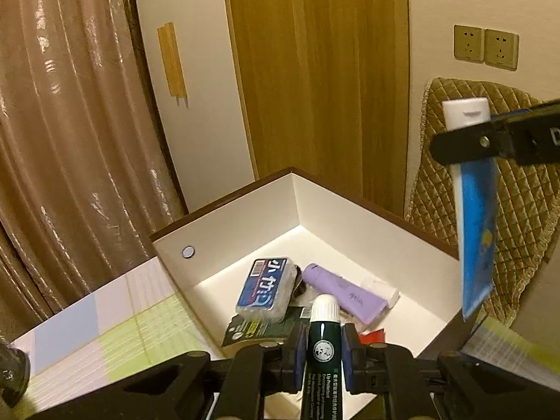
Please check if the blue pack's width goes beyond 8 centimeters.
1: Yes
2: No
2
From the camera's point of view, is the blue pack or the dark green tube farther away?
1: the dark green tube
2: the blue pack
2
